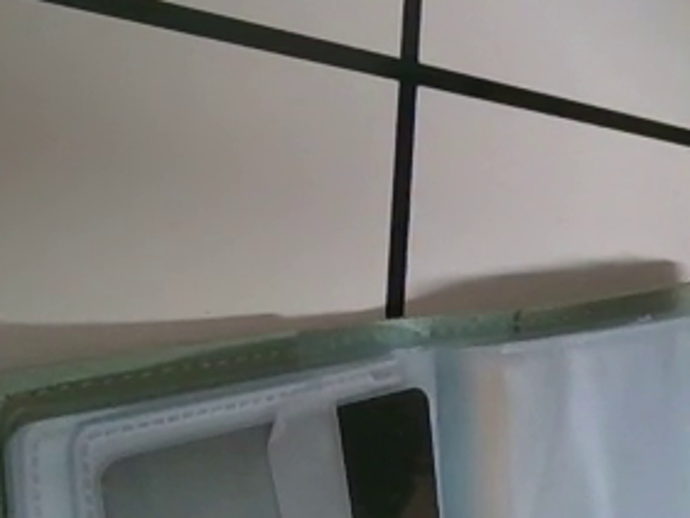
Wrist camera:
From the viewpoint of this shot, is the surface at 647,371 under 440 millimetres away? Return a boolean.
true
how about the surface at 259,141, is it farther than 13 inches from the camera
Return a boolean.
false
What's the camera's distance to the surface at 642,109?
20.4 centimetres
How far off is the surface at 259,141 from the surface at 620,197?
8.4 centimetres
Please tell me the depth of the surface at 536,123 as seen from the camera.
18.8 centimetres
